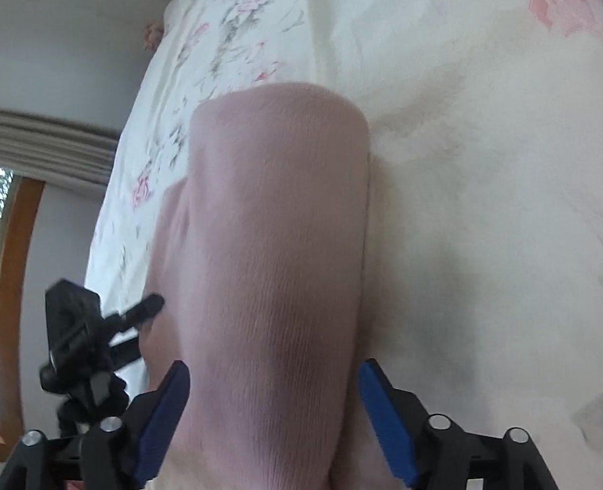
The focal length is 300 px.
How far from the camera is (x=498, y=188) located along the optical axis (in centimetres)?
11.5

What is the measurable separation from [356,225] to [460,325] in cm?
7.0

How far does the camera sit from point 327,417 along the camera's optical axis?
11.9 centimetres

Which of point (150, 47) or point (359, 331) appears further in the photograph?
point (150, 47)

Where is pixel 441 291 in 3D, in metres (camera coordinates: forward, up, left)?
(0.126, -0.020, -0.065)

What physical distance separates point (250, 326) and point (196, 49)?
2.161 feet

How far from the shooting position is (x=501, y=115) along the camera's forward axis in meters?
0.12

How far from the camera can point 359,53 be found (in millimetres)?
211

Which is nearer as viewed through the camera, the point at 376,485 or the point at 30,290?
the point at 376,485

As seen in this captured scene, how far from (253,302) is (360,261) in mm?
58

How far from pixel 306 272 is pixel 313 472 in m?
0.10

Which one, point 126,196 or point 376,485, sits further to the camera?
point 126,196

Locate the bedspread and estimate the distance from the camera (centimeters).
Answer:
(492,197), 11.7 centimeters

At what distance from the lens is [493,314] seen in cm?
10.4

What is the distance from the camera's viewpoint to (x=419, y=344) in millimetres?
126

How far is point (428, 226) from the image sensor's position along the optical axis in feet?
0.46

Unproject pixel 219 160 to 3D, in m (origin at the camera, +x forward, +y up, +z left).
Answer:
(0.158, 0.048, 0.045)

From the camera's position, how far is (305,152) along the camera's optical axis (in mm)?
143
